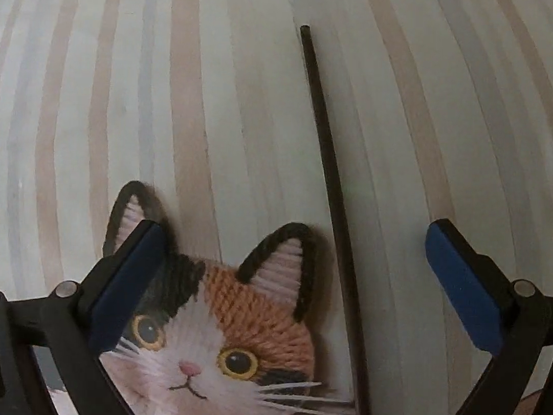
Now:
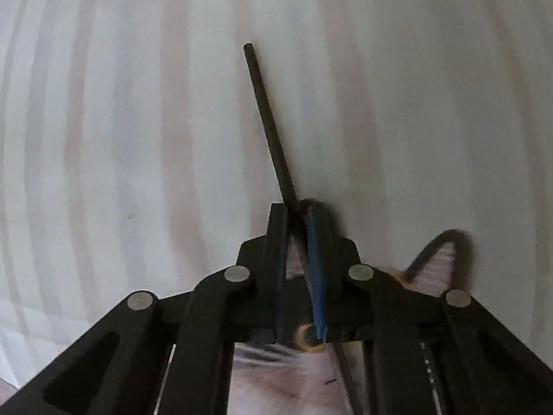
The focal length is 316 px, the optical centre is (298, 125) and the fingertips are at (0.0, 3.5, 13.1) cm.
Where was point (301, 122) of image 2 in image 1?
[137, 111]
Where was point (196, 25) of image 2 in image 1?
[76, 31]
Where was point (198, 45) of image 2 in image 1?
[73, 47]
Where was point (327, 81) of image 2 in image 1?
[166, 68]
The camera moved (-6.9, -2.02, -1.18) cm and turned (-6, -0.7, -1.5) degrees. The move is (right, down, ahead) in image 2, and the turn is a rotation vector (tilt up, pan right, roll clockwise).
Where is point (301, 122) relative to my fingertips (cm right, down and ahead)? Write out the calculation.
In image 1: (137, 111)
Lens distortion: too large to triangulate
Depth: about 13.8 cm
Right of the camera = (x - centre x) * depth / focal length = (301 - 298) * 13.8 / 316 = 0.1 cm
Down from the camera = (y - centre y) * depth / focal length = (122 - 125) * 13.8 / 316 = -0.1 cm
Offset = (right, down, depth) - fingertips = (0.1, -0.1, 13.8) - (0.0, 3.5, 13.1) = (0.1, -3.6, 0.7) cm
Between the fingers? no
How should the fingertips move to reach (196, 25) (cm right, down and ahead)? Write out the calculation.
In image 1: (76, 31)
Lens distortion: too large to triangulate
Depth: about 14.3 cm
Right of the camera: about -5.0 cm
Down from the camera: about -4.9 cm
Offset = (right, down, depth) - fingertips = (-5.0, -4.9, 14.3) - (0.0, 3.5, 13.1) = (-5.0, -8.4, 1.2) cm
Between the fingers? no
